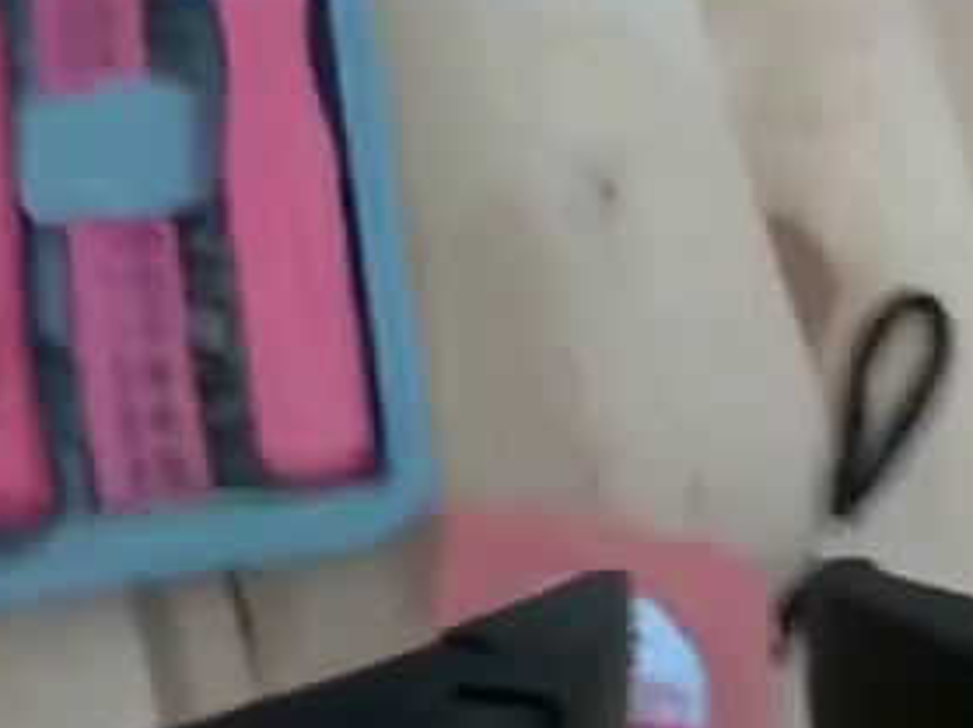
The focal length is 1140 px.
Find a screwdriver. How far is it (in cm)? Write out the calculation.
Location: (299, 327)
Edges: (222, 142), (330, 128)
Size in pixels = √((330 − 222)² + (142 − 128)²) = 109 px
Physical size ≈ 1.8 cm
Distance from the camera = focal length × physical size / size in pixels = 1140 × 1.8 / 109 = 18.8 cm
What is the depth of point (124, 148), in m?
0.191
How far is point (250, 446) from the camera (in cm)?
18.8
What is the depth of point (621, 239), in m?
0.219
